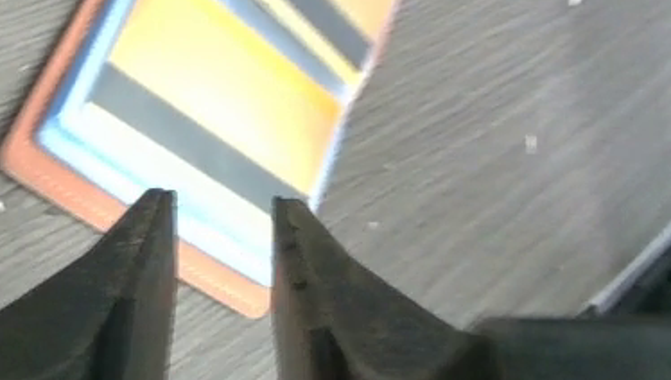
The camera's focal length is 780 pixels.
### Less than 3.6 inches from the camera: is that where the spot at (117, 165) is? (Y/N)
N

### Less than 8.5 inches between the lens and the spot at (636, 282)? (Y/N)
N

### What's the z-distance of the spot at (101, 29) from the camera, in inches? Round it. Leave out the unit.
8

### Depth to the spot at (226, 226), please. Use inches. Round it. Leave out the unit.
9

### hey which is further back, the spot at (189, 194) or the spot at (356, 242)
spot at (356, 242)

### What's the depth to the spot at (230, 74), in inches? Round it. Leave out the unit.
9

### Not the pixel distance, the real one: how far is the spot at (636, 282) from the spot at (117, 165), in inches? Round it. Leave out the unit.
13

